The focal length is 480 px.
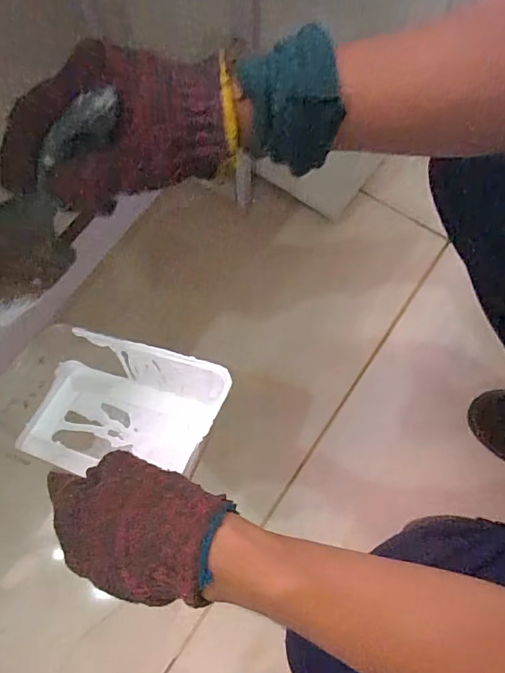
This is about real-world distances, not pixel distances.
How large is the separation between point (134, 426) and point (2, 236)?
0.17m

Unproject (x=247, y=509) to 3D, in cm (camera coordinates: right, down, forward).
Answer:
(-0.7, 23.5, 60.1)

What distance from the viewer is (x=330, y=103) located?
31.3 centimetres

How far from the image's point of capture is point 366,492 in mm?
645

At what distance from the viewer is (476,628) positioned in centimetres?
23.2

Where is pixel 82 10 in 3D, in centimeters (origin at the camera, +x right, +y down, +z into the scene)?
(-18.0, -32.2, 57.7)

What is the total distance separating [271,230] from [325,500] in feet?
1.29

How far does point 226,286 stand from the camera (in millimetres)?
733

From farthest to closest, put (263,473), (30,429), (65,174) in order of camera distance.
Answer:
1. (263,473)
2. (30,429)
3. (65,174)

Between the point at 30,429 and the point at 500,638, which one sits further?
the point at 30,429

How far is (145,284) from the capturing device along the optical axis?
68.8 cm

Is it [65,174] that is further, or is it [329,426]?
[329,426]

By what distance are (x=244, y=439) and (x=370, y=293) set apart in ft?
1.00

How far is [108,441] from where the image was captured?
14.82 inches

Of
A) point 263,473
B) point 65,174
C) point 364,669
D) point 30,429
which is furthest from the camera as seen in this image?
point 263,473

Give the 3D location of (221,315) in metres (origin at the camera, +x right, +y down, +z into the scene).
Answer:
(-0.048, -0.016, 0.724)

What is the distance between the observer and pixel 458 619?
0.23 metres

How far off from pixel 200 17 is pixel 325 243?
311 millimetres

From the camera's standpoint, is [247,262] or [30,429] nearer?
[30,429]

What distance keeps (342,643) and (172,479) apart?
0.413 feet

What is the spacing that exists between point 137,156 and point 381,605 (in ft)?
0.94

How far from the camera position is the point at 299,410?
2.319ft

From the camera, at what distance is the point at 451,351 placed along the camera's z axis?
729 millimetres
